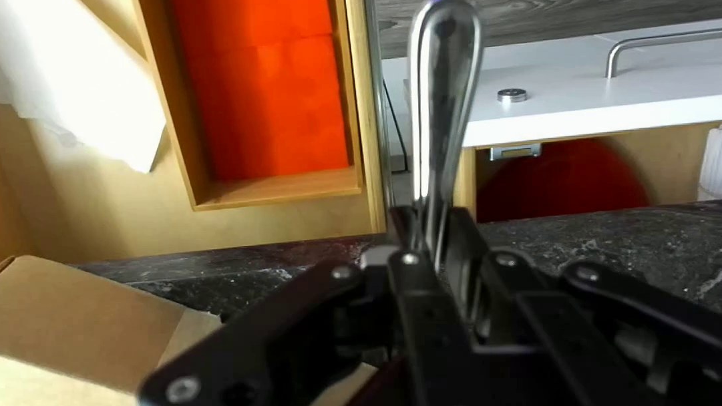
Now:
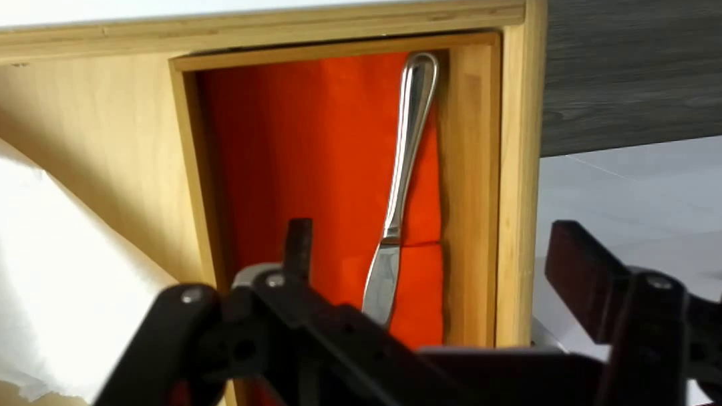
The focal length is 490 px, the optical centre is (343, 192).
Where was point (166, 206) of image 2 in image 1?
[134, 4]
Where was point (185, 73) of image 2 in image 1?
out of view
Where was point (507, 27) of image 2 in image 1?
out of view
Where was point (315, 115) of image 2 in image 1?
out of view
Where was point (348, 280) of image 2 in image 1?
[265, 63]
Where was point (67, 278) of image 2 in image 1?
[74, 53]
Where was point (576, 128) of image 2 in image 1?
[618, 7]
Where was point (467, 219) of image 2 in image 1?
[338, 5]
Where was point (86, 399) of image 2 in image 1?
[100, 148]
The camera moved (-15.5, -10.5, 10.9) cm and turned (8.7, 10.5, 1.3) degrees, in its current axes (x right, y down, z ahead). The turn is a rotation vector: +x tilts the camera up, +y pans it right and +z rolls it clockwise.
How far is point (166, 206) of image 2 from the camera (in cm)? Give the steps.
Same point in image 1: (134, 4)
Lens distortion: small
Corrected for the turn = (134, 4) rotated by (-8.7, -10.5, -1.3) degrees = (27, 77)
Shift in x = 27 − 166 = -139 px
Pixels from centre = 27 − 343 = -316 px
Depth = (focal length × move right − pixels from centre × move ahead) / shift = (490 × (-15.5) − (-316) × 10.9) / (-139) = (-7595 − (-3444.4)) / (-139) = -4150.6 / (-139) = 29.9 cm
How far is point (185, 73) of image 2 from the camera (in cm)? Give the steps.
Same point in image 1: out of view, so can't triangulate
Depth ≈ 22.7 cm
